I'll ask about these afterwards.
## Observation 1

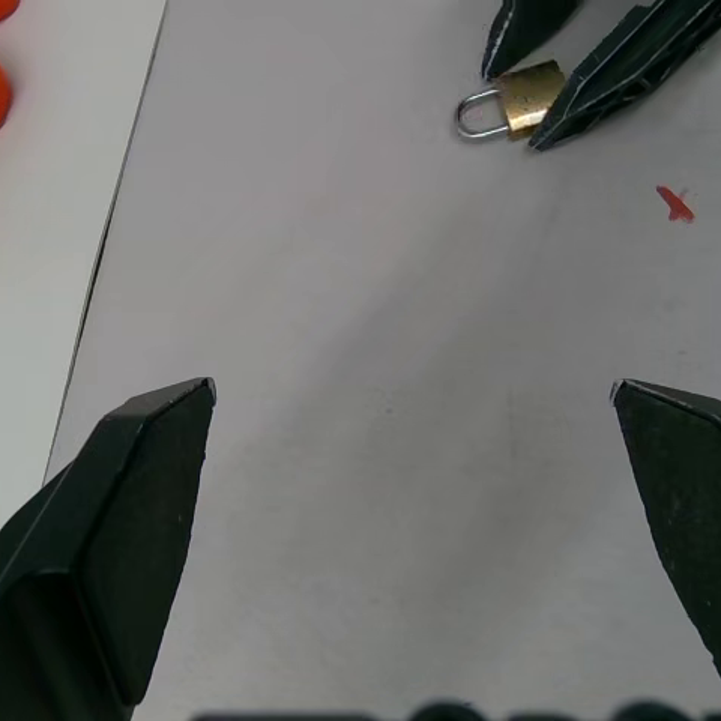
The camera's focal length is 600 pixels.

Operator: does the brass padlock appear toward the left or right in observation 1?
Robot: Right
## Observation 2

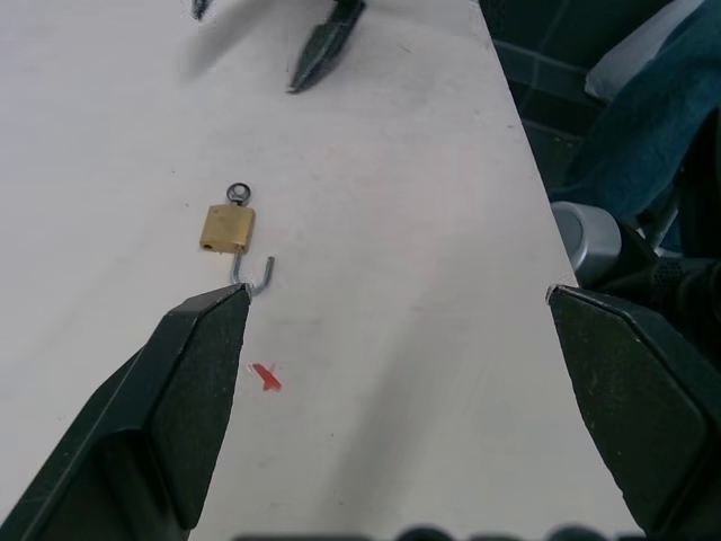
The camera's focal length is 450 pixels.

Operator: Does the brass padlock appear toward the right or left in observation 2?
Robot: Left
